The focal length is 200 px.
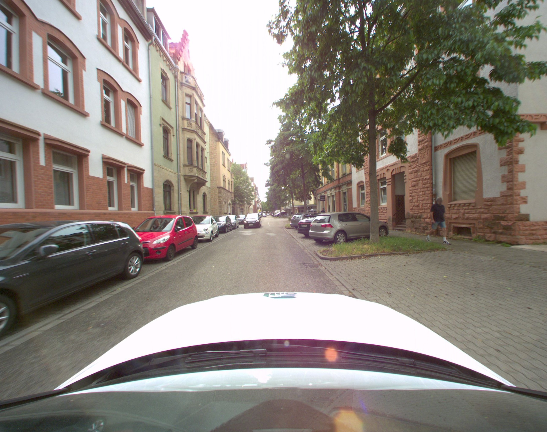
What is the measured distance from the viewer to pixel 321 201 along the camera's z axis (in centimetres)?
3132

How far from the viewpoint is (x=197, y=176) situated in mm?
16490

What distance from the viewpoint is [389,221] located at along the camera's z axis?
539 inches

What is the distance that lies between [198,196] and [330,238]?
14.6 meters

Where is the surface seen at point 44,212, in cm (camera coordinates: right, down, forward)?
(-684, -7, 600)

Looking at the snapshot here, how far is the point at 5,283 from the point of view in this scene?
257 cm

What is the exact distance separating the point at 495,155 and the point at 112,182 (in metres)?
15.6

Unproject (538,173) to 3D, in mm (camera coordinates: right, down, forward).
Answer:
(8886, -1387, 6973)

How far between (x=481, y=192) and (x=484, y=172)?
2.48 ft

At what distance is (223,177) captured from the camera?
3160cm

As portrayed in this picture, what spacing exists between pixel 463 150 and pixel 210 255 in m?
11.2

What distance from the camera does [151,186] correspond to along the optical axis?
11857 millimetres

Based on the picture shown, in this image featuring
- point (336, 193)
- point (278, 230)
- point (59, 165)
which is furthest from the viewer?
point (336, 193)

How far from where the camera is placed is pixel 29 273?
2.90 metres

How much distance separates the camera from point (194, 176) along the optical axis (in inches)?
645

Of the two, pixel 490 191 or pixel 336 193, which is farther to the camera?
pixel 336 193

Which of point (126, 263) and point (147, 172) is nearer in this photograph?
point (126, 263)

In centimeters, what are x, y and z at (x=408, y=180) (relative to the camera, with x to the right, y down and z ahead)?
(750, -196, 1167)

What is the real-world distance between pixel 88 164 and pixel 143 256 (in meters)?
5.12

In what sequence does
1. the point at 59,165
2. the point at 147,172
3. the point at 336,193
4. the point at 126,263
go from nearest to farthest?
1. the point at 126,263
2. the point at 59,165
3. the point at 147,172
4. the point at 336,193

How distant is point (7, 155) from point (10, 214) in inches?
64.5

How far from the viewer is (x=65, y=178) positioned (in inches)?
294
